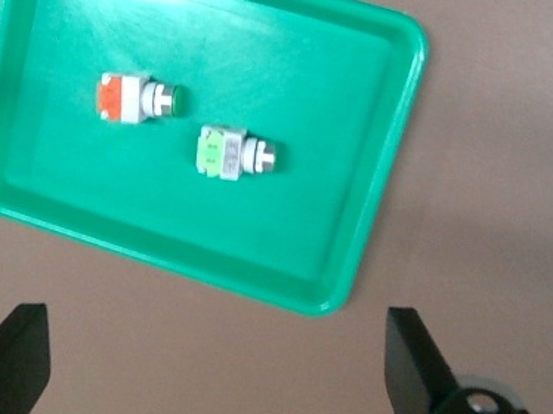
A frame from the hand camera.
the tray at pixel (73, 163) left/right from fingers:
149mm to the left.
gripper approach distance the tray at pixel (73, 163):
338mm.
